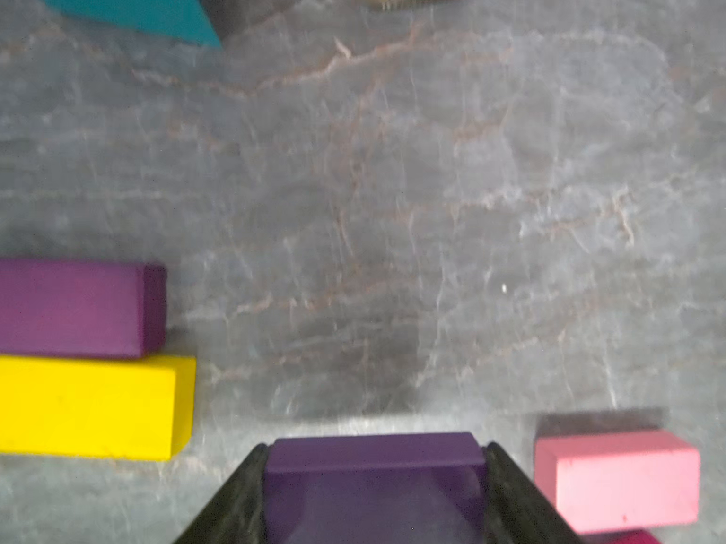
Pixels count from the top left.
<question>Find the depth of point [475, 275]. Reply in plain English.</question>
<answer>Its depth is about 5.0 inches.</answer>
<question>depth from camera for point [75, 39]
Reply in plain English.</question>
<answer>Estimated at 4.6 inches.</answer>
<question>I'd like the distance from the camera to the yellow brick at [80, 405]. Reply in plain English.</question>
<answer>Around 4.2 inches.</answer>
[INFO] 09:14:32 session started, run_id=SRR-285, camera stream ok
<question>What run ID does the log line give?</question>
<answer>SRR-285</answer>
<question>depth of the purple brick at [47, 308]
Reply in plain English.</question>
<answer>It's about 4.2 inches away.</answer>
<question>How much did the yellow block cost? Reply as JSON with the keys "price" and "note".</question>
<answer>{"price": null, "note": "The photo can't show what the yellow block cost."}</answer>
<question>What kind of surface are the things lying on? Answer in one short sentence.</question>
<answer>They are on a grey, marble-look surface with pale and brownish veins.</answer>
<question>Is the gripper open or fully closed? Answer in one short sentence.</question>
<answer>The gripper is partly open, with its fingers apart around a block.</answer>
